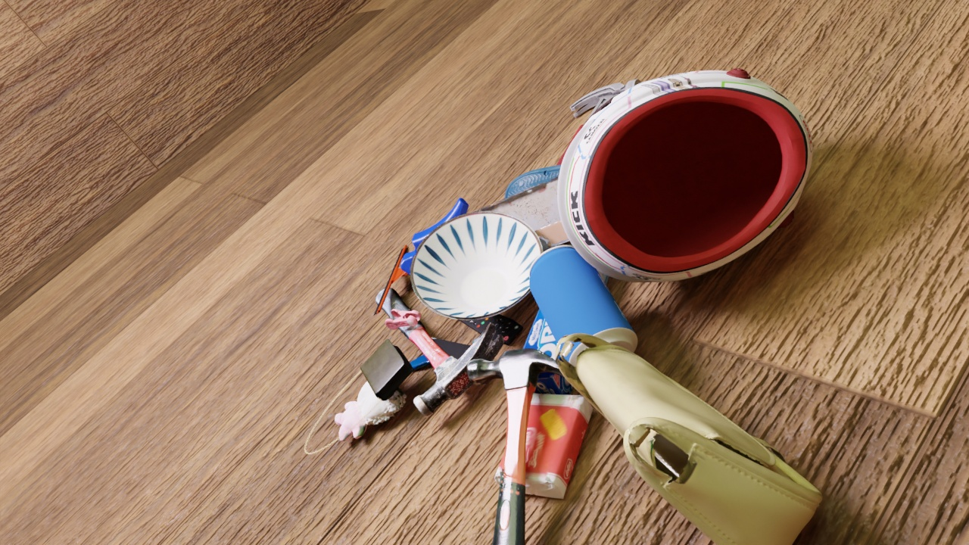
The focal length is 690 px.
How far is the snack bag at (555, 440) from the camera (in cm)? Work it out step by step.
Edge pixels: (563, 394), (548, 497)
Actual span ≈ 11.4 cm
Apparent span = √((563 - 548)² + (497 - 394)²) = 104 px
Distance = focal length · actual span / apparent span = 690 · 11.4 / 104 = 75.6 cm
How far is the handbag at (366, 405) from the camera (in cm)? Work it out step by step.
Edge pixels: (398, 347), (305, 454)
Actual span ≈ 18.6 cm
Apparent span = √((398 - 305)² + (454 - 347)²) = 142 px
Distance = focal length · actual span / apparent span = 690 · 18.6 / 142 = 90.4 cm
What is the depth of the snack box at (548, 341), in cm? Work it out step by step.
Edge pixels: (600, 274), (563, 395)
Actual span ≈ 15.8 cm
Apparent span = √((600 - 563)² + (395 - 274)²) = 127 px
Distance = focal length · actual span / apparent span = 690 · 15.8 / 127 = 85.8 cm
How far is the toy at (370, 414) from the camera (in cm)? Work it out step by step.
Edge pixels: (338, 439), (405, 395)
Actual span ≈ 10.9 cm
Apparent span = √((405 - 338)² + (439 - 395)²) = 80 px
Distance = focal length · actual span / apparent span = 690 · 10.9 / 80 = 94.0 cm
